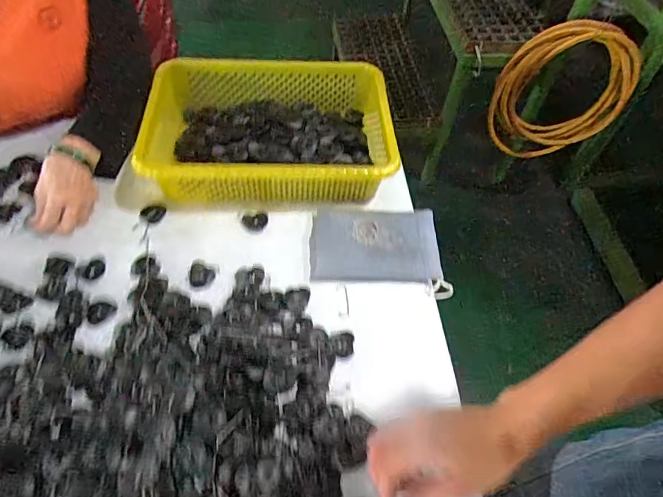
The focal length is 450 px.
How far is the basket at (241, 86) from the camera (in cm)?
69.8
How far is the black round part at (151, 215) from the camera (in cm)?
63.8
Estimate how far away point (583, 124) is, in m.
1.194
